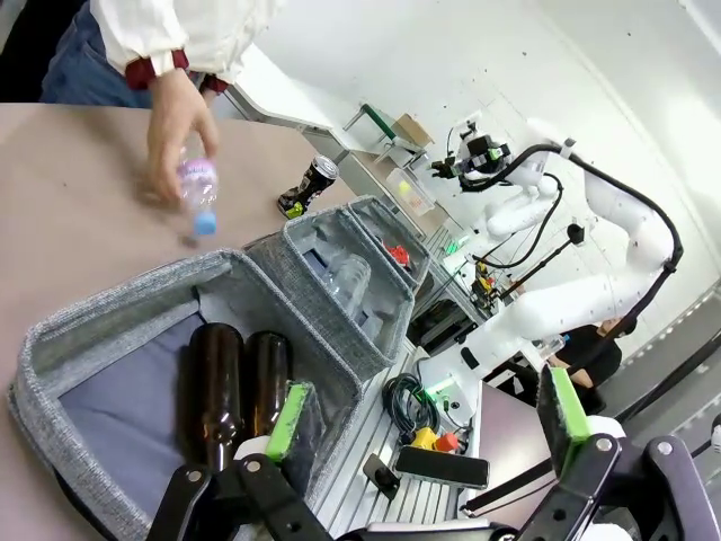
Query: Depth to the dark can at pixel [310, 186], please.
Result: 729 mm
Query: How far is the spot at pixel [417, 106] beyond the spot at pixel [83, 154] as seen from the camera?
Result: 2148 mm
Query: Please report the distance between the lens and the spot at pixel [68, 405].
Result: 249 mm
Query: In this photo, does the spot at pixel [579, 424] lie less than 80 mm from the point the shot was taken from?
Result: No
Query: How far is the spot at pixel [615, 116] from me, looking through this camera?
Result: 2167 mm
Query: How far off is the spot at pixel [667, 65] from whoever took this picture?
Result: 1909 mm
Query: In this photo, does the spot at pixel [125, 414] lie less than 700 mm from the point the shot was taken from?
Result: Yes
